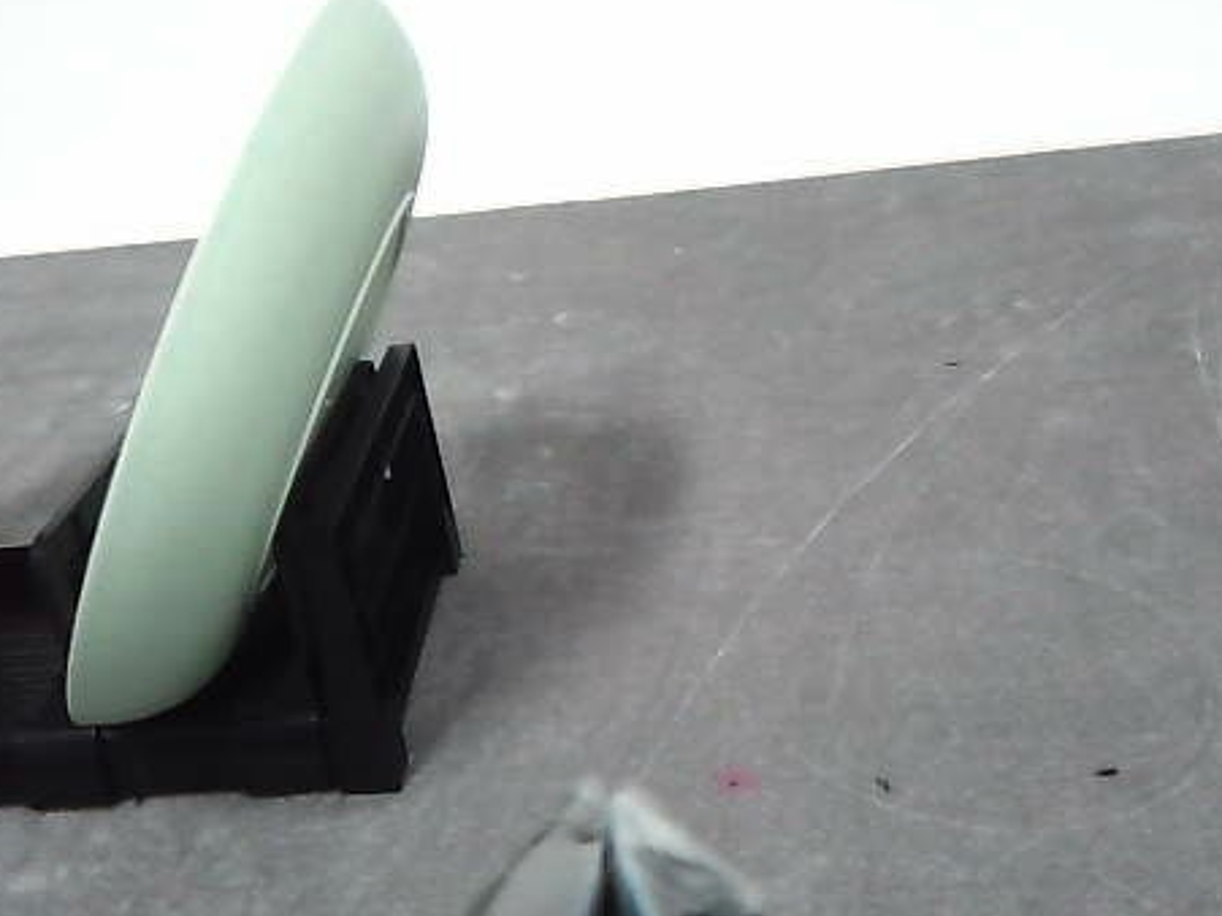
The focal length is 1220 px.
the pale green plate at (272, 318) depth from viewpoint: 23 cm
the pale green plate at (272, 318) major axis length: 17 cm
